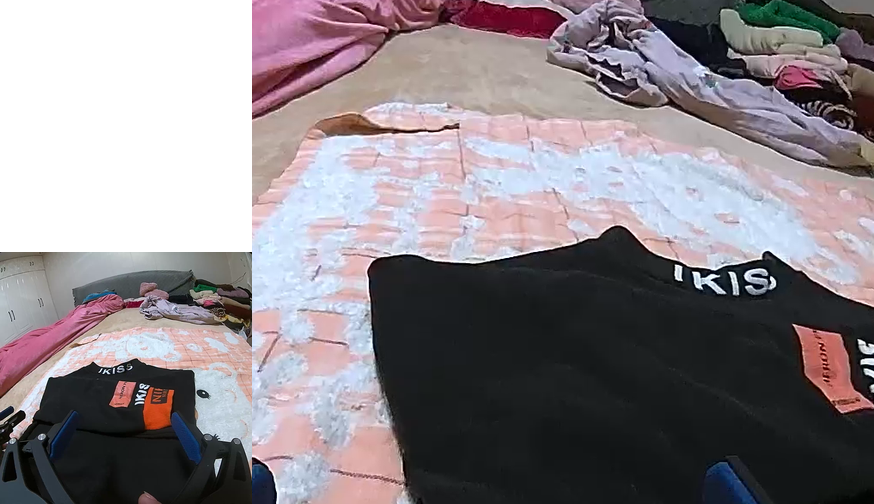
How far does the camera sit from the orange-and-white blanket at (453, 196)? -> Its depth is about 399 millimeters.
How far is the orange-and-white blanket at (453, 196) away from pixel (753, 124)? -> Approximately 680 millimeters.
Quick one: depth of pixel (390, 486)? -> Its depth is about 173 millimeters.
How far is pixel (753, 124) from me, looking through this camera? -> 893 millimeters or so.
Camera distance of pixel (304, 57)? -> Around 642 millimeters.
